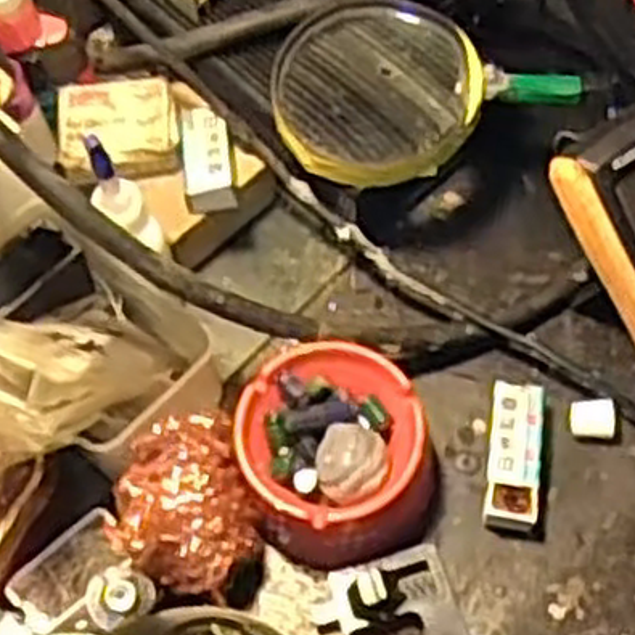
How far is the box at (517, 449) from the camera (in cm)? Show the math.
Edge pixels: (521, 384), (510, 533)
Physical span ≈ 6.5 cm
Span in the image = √((521 - 510)² + (533 - 384)²) = 149 px
Focal length ≈ 1170 px
Distance = focal length × physical span / span in the image = 1170 × 6.5 / 149 = 51.0 cm
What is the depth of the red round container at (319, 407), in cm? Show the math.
Edge pixels: (335, 340), (335, 568)
Physical span ≈ 9.8 cm
Span in the image = 568 - 340 = 228 px
Distance = focal length × physical span / span in the image = 1170 × 9.8 / 228 = 50.3 cm
